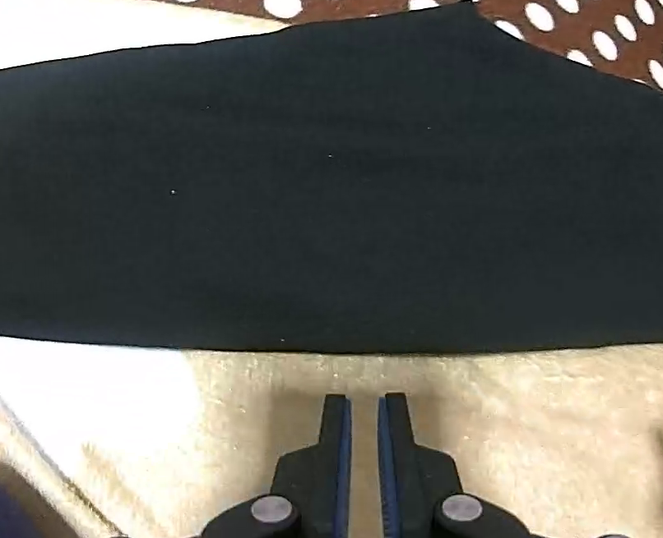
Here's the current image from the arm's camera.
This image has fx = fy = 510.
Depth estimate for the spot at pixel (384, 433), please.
10.4 cm
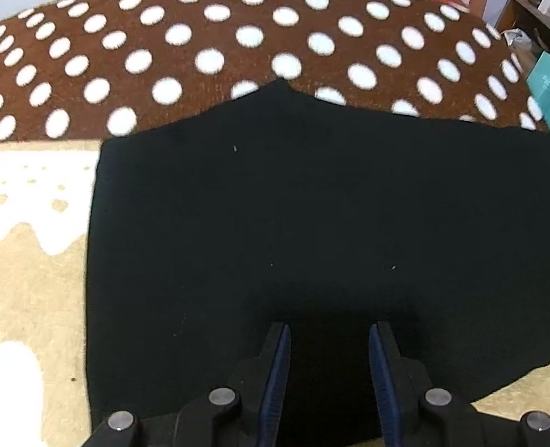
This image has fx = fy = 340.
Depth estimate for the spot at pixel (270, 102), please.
21.9 cm
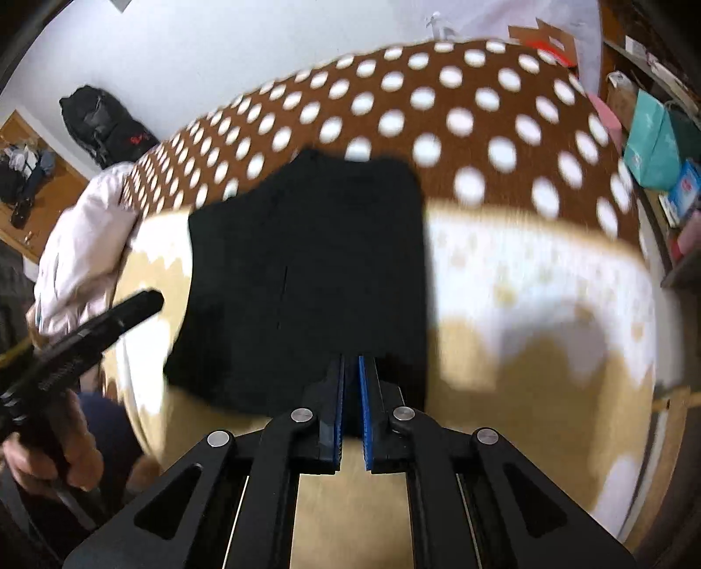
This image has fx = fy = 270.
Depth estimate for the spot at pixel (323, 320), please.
16.5 cm
